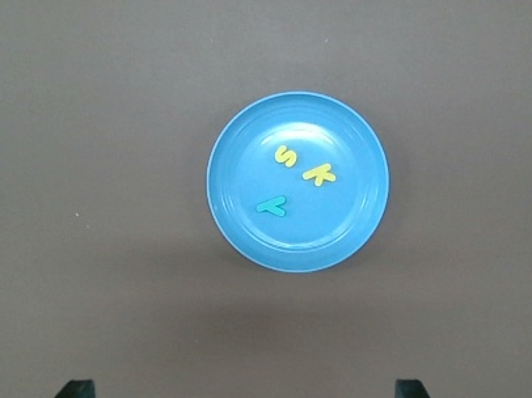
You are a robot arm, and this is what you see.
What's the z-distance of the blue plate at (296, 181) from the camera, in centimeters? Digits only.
56.9

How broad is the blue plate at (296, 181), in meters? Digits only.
0.197

